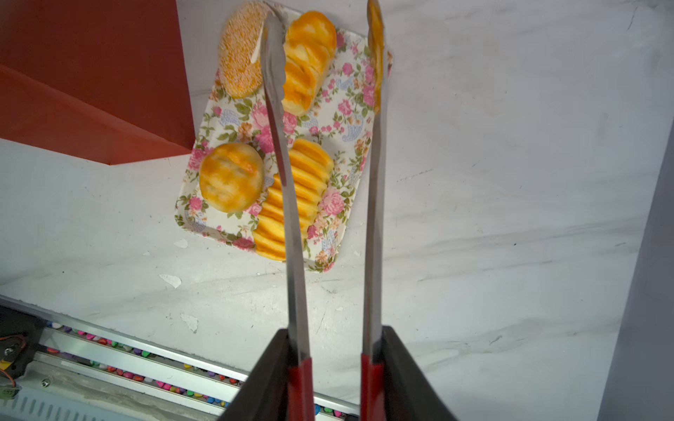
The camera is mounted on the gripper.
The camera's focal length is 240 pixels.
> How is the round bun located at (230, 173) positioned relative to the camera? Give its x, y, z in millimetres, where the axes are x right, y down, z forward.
(-117, -35, 270)
